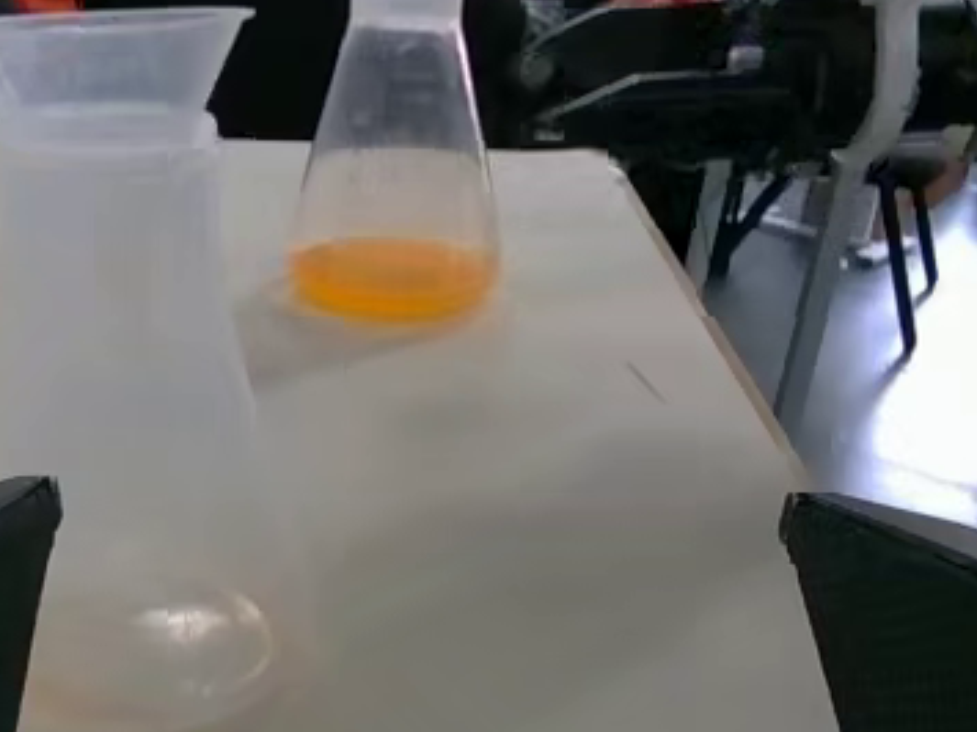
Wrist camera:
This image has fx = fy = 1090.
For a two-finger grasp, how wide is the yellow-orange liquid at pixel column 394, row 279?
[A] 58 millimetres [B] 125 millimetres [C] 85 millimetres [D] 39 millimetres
[D] 39 millimetres
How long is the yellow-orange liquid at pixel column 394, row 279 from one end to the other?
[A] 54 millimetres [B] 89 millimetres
[B] 89 millimetres
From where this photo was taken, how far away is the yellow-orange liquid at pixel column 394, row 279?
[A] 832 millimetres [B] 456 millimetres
[B] 456 millimetres
